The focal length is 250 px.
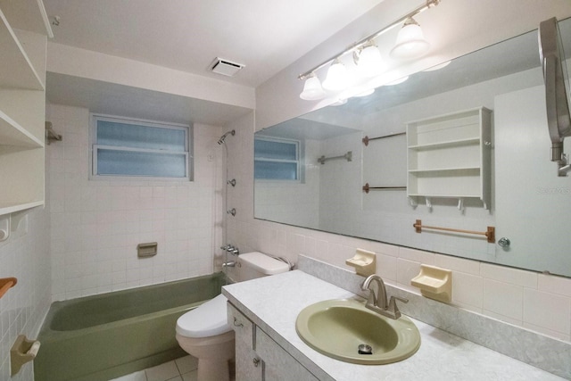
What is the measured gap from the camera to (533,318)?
32.1 inches

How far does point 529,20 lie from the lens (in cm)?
85

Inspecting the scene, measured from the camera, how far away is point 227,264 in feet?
8.42

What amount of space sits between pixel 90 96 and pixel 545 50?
2639mm

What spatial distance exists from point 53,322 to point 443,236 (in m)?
2.85

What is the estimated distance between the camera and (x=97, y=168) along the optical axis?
2.46 m

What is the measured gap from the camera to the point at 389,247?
1228 mm

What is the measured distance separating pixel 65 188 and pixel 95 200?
0.78 feet

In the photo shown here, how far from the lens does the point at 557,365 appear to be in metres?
0.75

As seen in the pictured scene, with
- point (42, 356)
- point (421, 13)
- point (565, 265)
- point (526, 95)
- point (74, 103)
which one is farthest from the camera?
point (74, 103)

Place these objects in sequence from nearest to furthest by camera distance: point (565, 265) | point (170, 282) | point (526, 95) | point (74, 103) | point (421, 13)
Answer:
1. point (565, 265)
2. point (526, 95)
3. point (421, 13)
4. point (74, 103)
5. point (170, 282)

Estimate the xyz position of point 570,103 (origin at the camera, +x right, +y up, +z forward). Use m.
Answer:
(0.71, 0.22, 0.62)

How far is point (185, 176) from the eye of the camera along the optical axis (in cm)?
288

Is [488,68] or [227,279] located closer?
[488,68]

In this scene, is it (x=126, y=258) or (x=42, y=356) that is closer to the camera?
(x=42, y=356)

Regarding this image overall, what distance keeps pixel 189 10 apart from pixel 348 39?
89cm

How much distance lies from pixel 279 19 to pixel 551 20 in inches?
47.8

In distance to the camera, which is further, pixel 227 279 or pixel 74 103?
pixel 227 279

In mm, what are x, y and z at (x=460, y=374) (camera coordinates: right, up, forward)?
(528, -554, 754)

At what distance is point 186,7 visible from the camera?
1.32m

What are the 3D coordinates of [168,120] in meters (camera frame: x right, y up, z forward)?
(-1.27, 0.76, 2.71)

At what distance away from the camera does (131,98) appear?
6.74 feet

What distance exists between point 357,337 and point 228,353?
1046 millimetres
